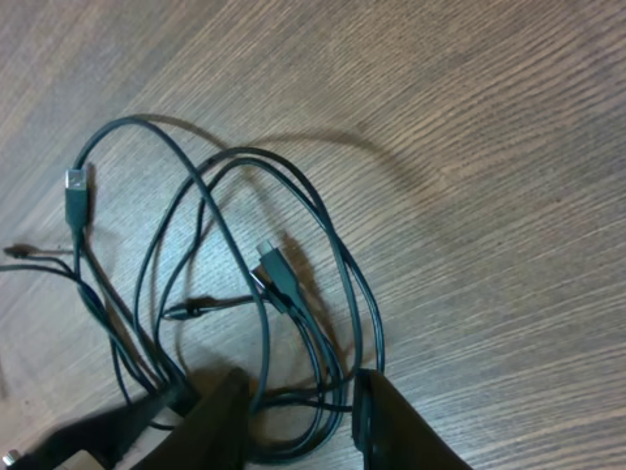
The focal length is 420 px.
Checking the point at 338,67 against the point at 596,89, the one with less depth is the point at 596,89.
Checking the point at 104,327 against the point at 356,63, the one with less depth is the point at 356,63.
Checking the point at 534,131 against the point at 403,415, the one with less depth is the point at 403,415.
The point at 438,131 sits one hundred ninety-seven millimetres from the camera.
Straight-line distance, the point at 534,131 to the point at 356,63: eighty-seven millimetres.
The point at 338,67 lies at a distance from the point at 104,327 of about two hundred thirty-nine millimetres.
